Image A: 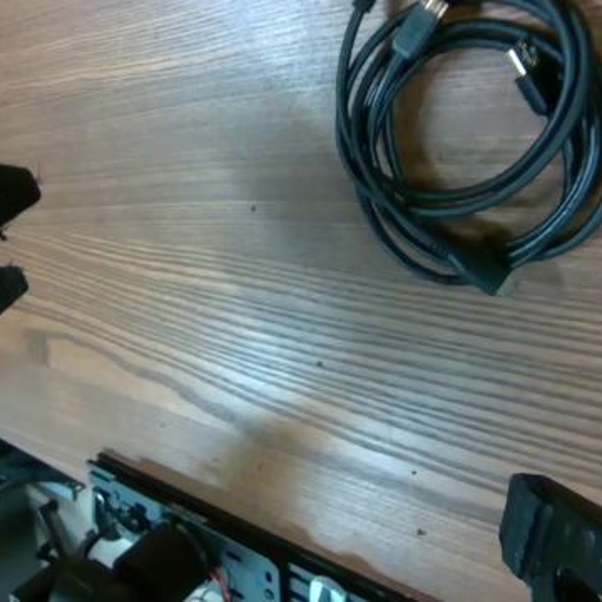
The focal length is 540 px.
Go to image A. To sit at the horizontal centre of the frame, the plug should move left.
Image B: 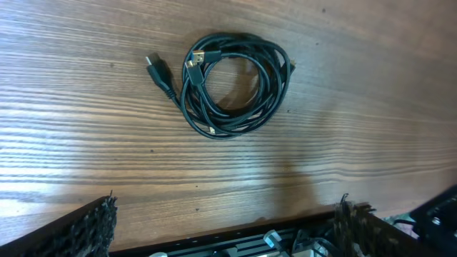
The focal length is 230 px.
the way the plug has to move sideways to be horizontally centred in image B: right.
